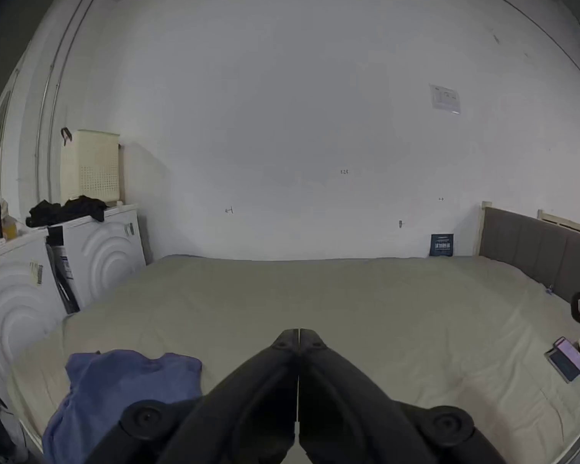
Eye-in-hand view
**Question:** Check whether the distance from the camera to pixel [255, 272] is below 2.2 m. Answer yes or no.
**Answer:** yes

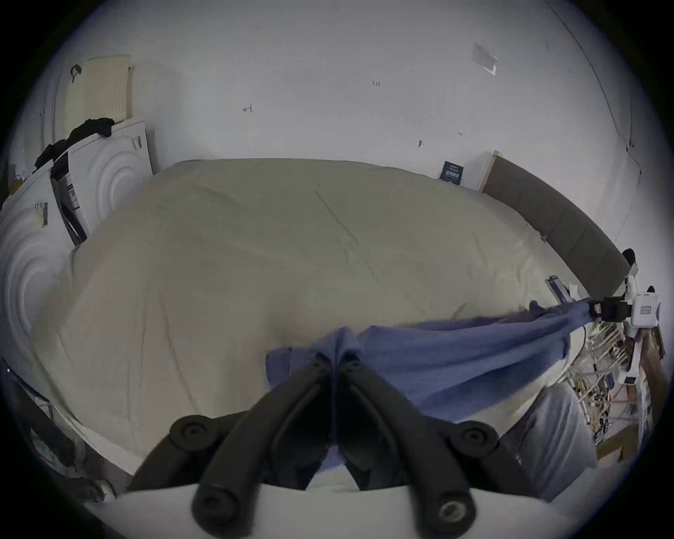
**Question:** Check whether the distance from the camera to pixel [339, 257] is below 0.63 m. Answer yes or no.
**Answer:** yes

